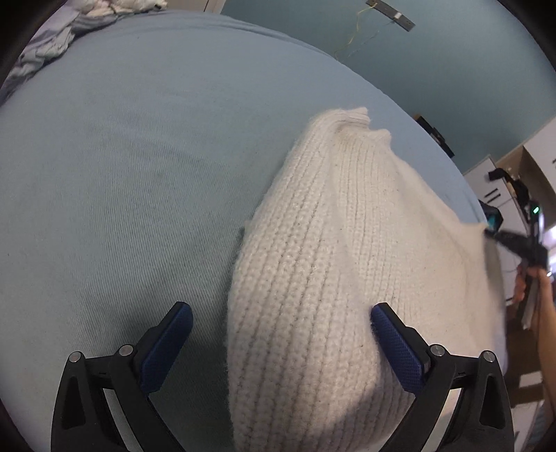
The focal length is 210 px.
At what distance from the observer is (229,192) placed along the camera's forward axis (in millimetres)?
135

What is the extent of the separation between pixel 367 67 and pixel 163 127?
155.7cm

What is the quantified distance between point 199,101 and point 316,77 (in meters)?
0.256

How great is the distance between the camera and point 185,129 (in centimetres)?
14.0

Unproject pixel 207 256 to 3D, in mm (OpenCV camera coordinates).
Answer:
(-42, 9, 115)

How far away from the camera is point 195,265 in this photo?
0.111 metres

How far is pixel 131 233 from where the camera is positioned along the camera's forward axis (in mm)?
99

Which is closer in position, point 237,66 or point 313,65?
point 237,66

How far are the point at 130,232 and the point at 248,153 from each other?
103mm

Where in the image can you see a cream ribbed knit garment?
[323, 264]

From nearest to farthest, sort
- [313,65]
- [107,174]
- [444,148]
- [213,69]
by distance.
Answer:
[107,174]
[213,69]
[313,65]
[444,148]

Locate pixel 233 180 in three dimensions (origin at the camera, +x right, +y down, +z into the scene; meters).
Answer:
(-0.034, -0.041, 0.140)

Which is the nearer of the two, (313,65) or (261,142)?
(261,142)

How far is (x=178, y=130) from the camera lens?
0.450ft

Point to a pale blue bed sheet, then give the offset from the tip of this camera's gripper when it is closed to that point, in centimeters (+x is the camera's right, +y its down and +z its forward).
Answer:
[121,167], offset (-10.9, -8.4, -2.3)

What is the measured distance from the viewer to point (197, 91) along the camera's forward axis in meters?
0.164

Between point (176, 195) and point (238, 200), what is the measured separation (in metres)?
0.041

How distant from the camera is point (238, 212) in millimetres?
133

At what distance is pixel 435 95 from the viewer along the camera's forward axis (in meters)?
0.965
